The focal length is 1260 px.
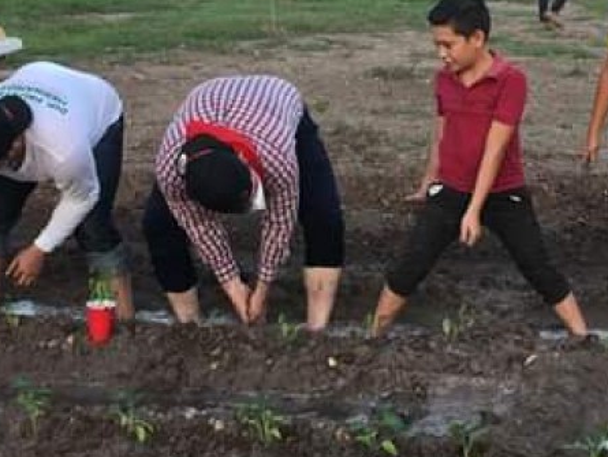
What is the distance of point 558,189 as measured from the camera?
6.84 m

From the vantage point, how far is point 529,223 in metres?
4.56

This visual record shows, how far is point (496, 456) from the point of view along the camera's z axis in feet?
12.4

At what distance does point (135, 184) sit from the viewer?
723cm

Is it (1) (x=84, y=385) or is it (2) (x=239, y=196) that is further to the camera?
(1) (x=84, y=385)

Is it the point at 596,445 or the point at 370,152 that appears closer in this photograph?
the point at 596,445

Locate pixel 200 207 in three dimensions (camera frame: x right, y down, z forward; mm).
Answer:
(-352, -72, 4307)

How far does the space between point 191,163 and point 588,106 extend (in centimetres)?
613

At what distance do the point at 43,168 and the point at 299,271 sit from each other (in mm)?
1691

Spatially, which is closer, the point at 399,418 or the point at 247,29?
the point at 399,418

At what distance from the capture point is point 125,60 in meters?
12.0

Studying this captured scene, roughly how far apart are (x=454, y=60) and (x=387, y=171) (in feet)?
10.1

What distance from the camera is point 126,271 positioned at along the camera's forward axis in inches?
204

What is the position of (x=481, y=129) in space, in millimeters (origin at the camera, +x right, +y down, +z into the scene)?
(627, -349, 4433)

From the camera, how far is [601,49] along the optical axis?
1275 cm

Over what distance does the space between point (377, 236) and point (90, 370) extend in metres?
2.03

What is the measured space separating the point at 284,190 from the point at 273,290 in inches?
53.3

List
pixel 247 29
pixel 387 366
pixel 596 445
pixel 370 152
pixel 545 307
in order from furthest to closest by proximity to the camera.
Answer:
pixel 247 29
pixel 370 152
pixel 545 307
pixel 387 366
pixel 596 445

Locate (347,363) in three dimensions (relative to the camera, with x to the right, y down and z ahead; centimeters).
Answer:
(16, 48, 454)

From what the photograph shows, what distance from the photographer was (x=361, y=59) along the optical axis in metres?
12.2

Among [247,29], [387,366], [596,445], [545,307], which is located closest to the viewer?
[596,445]

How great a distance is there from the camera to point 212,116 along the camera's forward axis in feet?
13.8

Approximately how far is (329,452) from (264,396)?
0.66m
